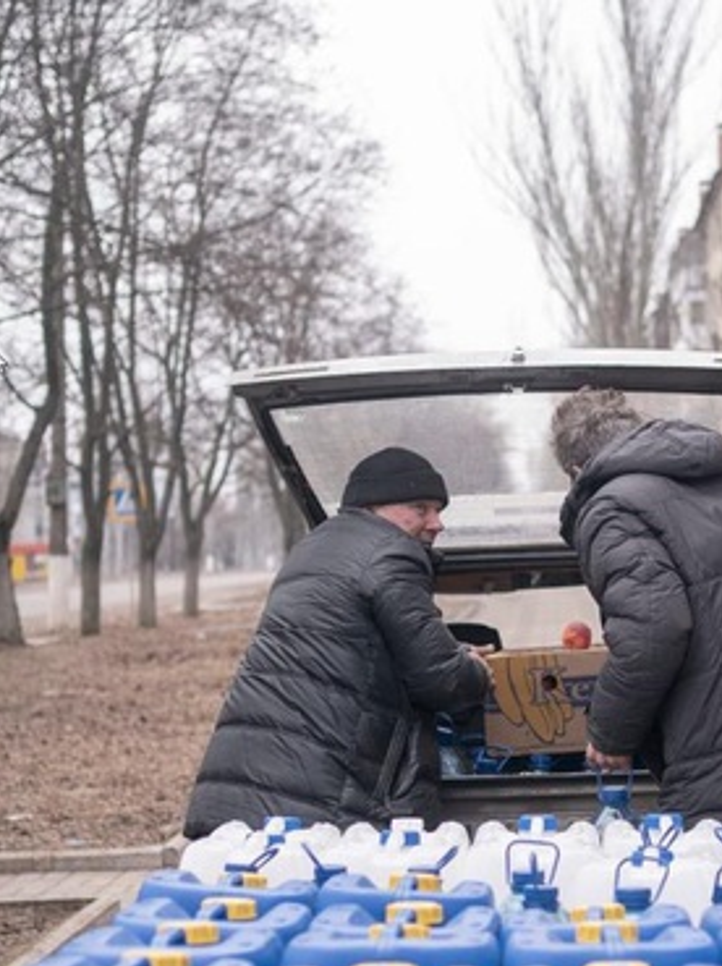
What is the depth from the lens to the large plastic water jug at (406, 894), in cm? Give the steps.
Edge pixels: (316, 893), (493, 898)
Actual size parallel to the image plane ≈ 30.6 cm
Apparent size = √((493 − 316)² + (898 − 893)²) = 177 px
Focal length ≈ 2000 px
Depth = focal length × actual size / apparent size = 2000 × 30.6 / 177 = 345.8 cm
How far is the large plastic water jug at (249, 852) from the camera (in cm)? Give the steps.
Edge pixels: (183, 850), (339, 852)
Actual size parallel to the image plane ≈ 31.3 cm
Apparent size = √((339 − 183)² + (852 − 850)²) = 156 px
Depth = focal length × actual size / apparent size = 2000 × 31.3 / 156 = 401.3 cm
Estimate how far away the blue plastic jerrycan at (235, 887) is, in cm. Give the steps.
Edge pixels: (138, 889), (316, 895)
Actual size parallel to the image plane ≈ 31.1 cm
Apparent size = √((316 − 138)² + (895 − 889)²) = 178 px
Depth = focal length × actual size / apparent size = 2000 × 31.1 / 178 = 349.4 cm
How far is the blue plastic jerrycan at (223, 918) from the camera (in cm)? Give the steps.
Edge pixels: (123, 909), (309, 923)
Actual size parallel to the image plane ≈ 30.8 cm
Apparent size = √((309 − 123)² + (923 − 909)²) = 187 px
Depth = focal length × actual size / apparent size = 2000 × 30.8 / 187 = 329.4 cm
